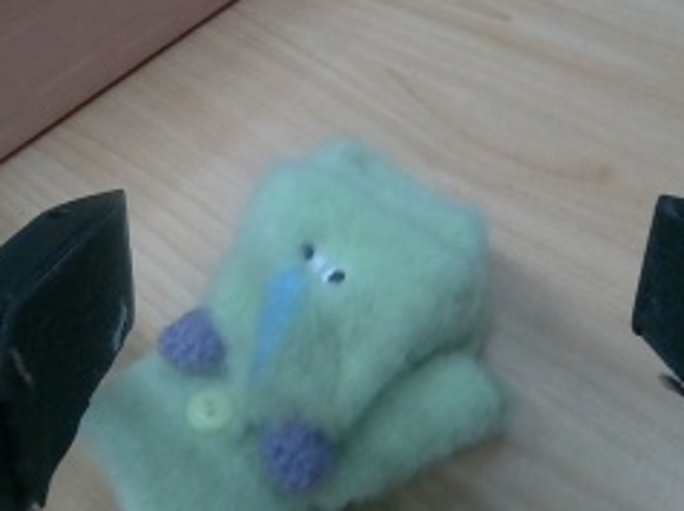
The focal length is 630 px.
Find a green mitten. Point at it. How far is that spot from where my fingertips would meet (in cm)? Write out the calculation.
Where the fingertips would meet: pixel (370, 233), depth ≈ 11.2 cm
Green mitten: pixel (314, 386), depth ≈ 14.0 cm
Ahead = object depth − fingertip depth = 14.0 − 11.2 = 2.8 cm
Right of the fingertips ≈ -1.0 cm
Down from the fingertips ≈ 3.6 cm
Distance = √(ahead² + right² + down²) = √(2.8² + (-1.0)² + 3.6²) = 4.7 cm
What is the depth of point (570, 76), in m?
0.251
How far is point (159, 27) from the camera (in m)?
0.278
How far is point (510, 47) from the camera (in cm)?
26.6
